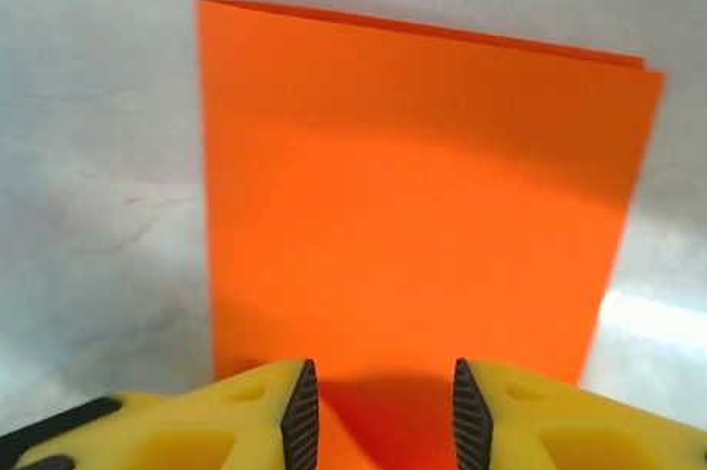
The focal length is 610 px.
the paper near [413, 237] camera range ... 140 millimetres
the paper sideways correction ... 7 millimetres to the right
